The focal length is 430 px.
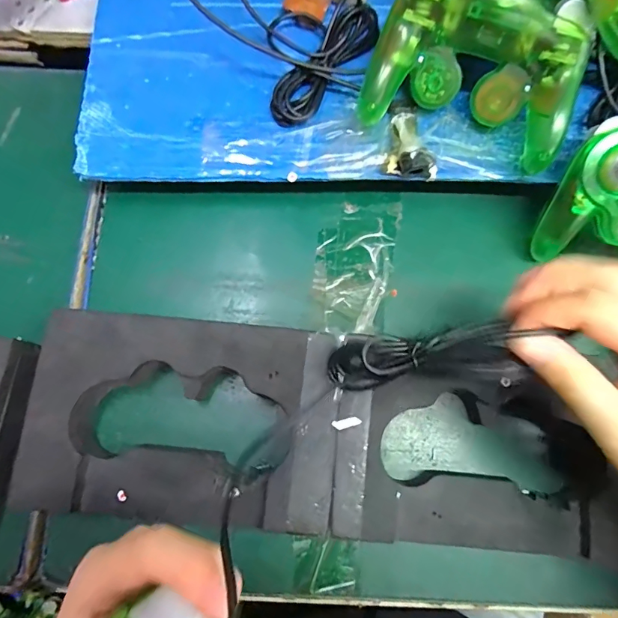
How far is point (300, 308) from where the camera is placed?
316mm

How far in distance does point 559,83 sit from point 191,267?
28.0 centimetres

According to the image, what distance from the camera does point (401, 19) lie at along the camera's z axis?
0.890ft

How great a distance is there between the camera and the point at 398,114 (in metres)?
0.309

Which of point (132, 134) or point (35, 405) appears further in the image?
point (132, 134)

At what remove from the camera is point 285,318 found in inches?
12.37

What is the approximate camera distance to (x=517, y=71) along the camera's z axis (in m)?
0.281

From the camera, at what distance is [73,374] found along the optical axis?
28.0 cm

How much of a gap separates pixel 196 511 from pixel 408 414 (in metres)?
0.154

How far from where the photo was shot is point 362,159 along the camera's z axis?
0.303 metres

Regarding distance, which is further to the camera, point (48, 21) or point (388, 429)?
point (48, 21)

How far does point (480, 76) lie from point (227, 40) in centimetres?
19.1

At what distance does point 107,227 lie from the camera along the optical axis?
1.109 ft

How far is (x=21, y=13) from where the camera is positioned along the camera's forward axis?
368 mm

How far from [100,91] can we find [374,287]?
249mm

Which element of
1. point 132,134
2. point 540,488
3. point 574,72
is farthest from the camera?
point 132,134

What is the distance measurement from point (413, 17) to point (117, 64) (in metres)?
0.216

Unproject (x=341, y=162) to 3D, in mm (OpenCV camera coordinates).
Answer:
(23, -103, 304)

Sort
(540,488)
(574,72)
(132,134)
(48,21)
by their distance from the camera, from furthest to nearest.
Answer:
(48,21) → (132,134) → (540,488) → (574,72)

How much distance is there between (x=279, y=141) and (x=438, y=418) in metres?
0.230

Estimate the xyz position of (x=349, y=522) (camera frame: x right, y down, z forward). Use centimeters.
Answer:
(2.5, 12.9, 25.6)

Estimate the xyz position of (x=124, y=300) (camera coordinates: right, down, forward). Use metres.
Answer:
(-0.138, -0.006, 0.326)

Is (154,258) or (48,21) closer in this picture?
(154,258)
